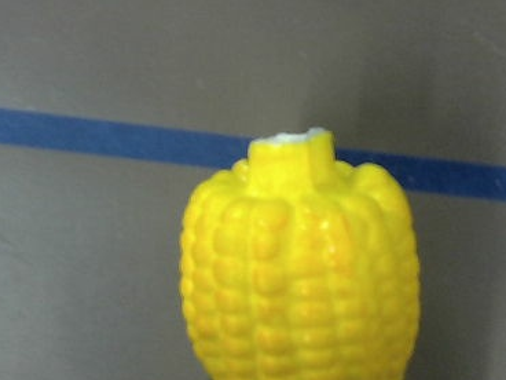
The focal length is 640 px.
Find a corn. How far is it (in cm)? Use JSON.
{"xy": [301, 267], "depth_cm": 11.1}
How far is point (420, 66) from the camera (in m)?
0.177
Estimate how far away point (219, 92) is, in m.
0.178
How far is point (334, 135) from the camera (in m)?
0.180
